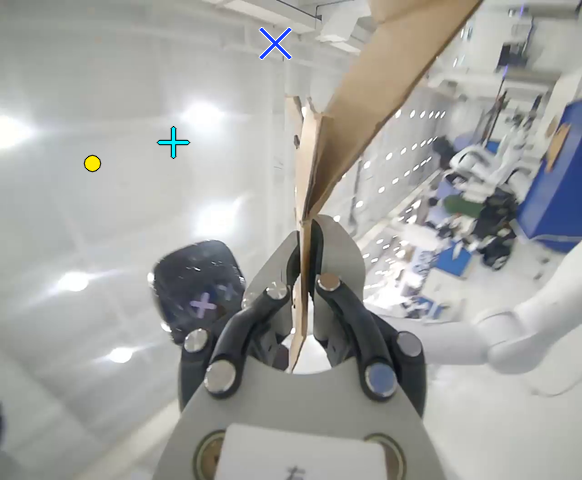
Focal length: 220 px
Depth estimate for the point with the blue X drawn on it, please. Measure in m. ~3.50 m
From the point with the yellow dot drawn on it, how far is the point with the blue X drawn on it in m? ~3.34 m
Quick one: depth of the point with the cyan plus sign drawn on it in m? ~3.07 m
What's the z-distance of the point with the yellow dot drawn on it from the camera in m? ~2.62 m
